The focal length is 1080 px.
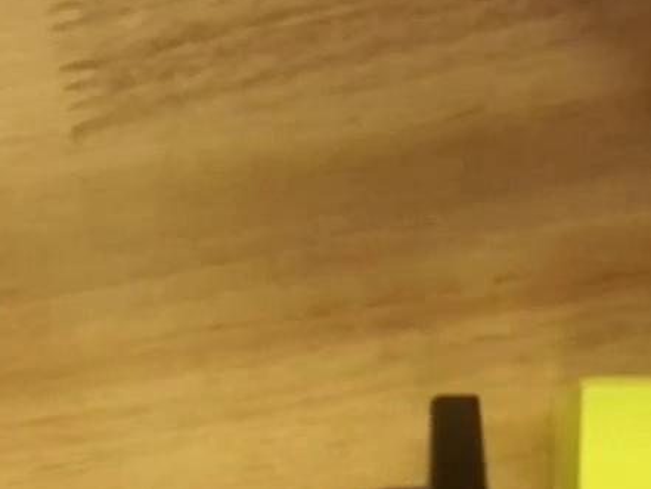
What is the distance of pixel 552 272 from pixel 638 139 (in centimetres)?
2.7

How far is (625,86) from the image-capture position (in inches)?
7.10

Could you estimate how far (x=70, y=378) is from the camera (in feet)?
0.613

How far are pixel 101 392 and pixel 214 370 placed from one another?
1.9 centimetres

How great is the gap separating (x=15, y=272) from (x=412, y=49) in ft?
0.249

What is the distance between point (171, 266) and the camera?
18.6 cm

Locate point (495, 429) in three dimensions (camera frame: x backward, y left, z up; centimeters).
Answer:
(-18.2, -2.9, -3.2)

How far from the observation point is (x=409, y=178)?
18.3cm

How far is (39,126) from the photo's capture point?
0.187 metres

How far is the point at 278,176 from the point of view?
0.605 feet

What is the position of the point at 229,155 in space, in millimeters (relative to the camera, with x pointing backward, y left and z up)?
(-185, 16, 14)

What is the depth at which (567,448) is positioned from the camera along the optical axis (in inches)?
6.44

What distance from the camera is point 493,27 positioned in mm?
182

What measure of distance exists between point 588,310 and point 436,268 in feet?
0.088

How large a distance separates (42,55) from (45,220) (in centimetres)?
2.7

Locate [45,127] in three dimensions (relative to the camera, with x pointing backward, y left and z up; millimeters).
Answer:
(-187, 46, 19)

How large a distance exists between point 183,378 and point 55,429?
23 mm

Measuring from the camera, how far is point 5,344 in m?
0.188
